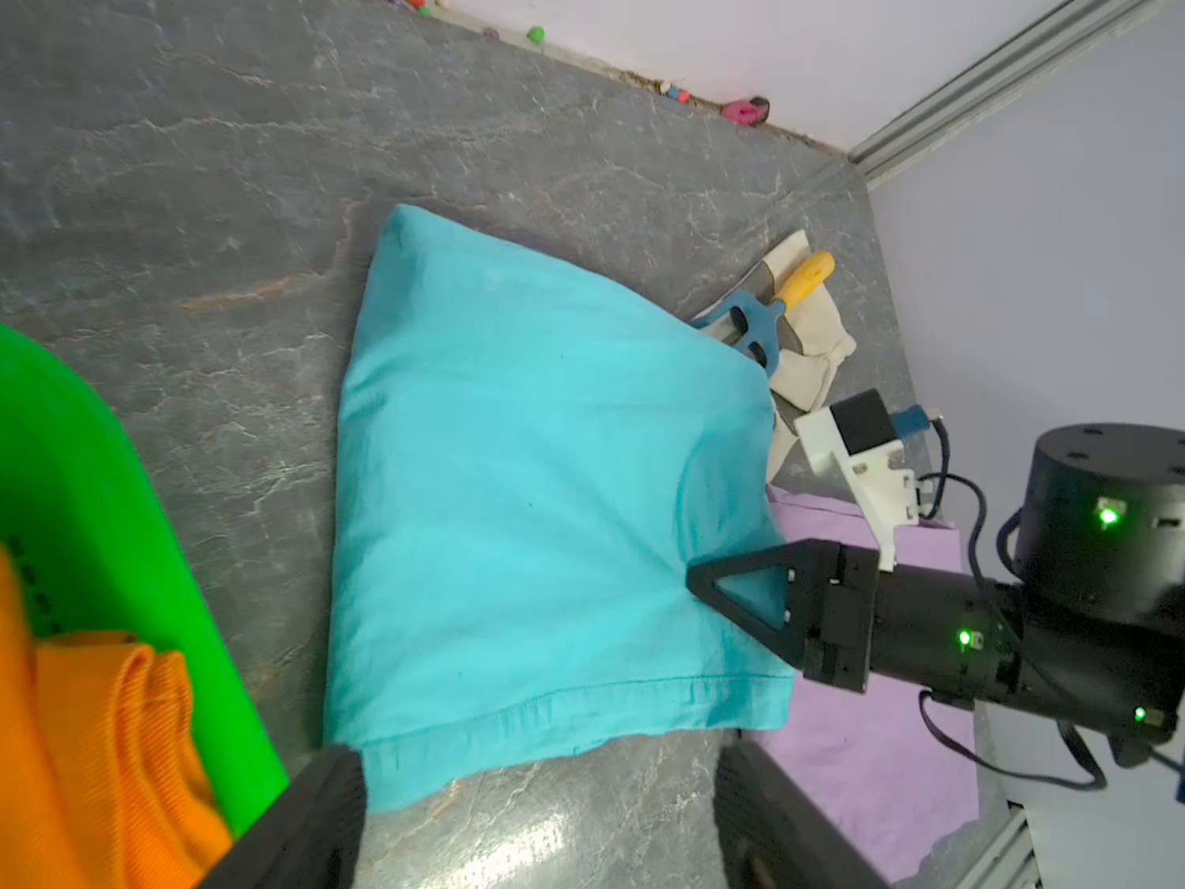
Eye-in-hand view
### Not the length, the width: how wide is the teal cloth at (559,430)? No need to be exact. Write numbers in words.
Ten inches

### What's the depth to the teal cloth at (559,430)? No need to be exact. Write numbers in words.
Twelve inches

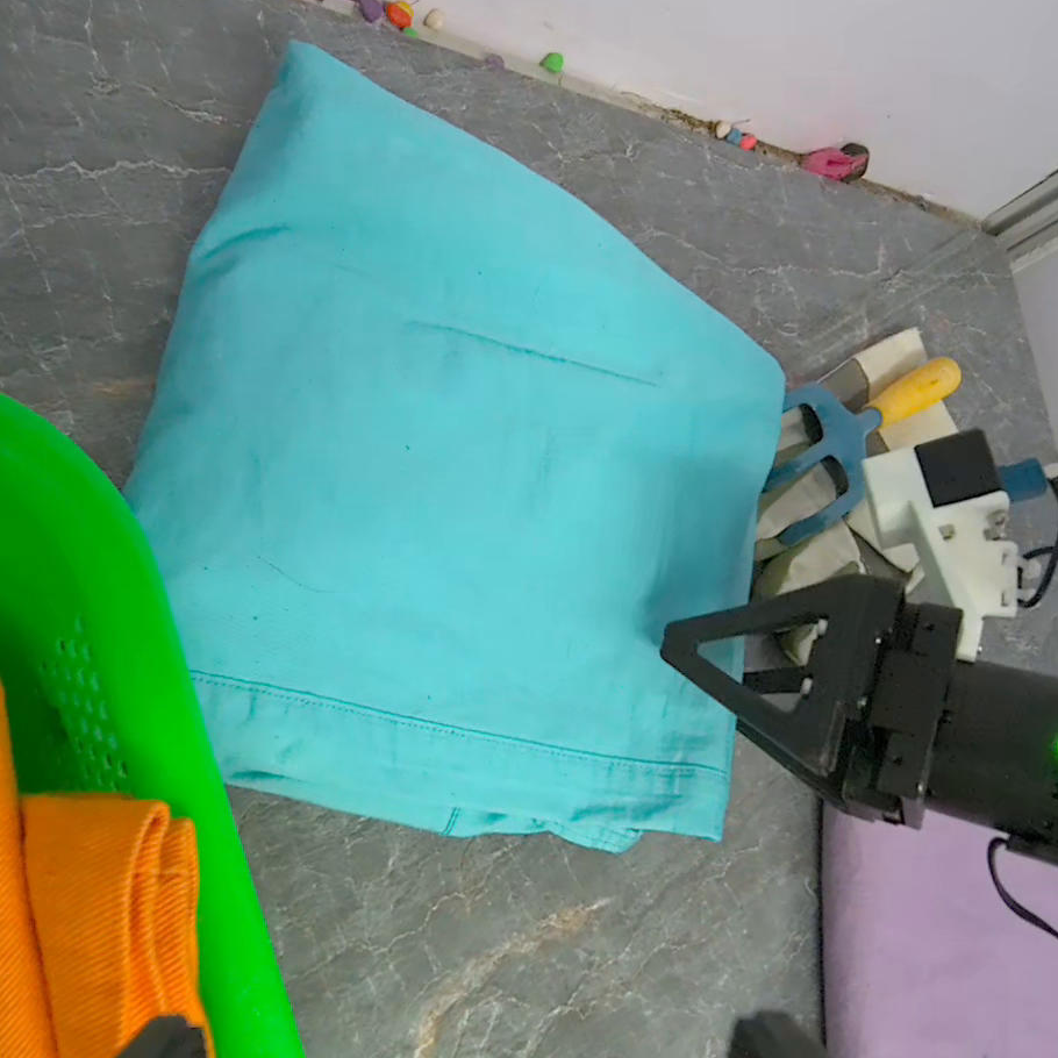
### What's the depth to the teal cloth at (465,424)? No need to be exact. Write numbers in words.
Thirteen inches

